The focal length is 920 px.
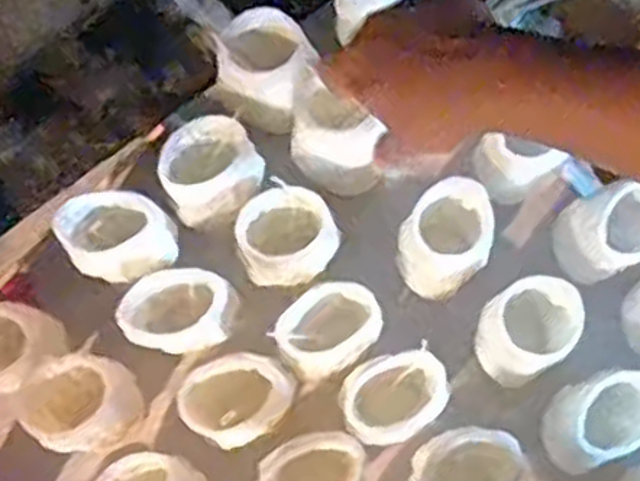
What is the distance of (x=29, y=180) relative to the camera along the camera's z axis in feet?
2.54

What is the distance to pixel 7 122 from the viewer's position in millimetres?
762

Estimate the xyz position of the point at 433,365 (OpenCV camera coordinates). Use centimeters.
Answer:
(8.2, 9.1, 65.5)

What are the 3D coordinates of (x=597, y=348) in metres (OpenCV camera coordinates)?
(0.217, 0.084, 0.703)

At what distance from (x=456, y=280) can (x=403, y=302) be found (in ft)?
0.32

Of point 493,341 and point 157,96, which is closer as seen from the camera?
point 493,341

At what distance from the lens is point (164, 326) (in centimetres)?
71.2

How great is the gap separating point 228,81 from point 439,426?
0.31 metres

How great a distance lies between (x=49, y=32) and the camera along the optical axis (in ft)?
2.42

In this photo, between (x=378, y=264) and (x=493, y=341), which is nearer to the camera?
(x=493, y=341)

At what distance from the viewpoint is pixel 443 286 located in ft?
2.23

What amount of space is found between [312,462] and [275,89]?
0.29 metres

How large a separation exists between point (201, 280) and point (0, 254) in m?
0.20

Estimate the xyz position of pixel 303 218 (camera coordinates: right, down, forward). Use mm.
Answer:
(-13, -17, 716)

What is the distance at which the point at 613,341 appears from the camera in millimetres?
700

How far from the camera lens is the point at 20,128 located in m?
0.77

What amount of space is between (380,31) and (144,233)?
0.26 metres

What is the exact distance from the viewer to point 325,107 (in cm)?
65.0

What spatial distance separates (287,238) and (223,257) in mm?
63

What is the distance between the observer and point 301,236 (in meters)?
0.72

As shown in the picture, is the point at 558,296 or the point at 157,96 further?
the point at 157,96
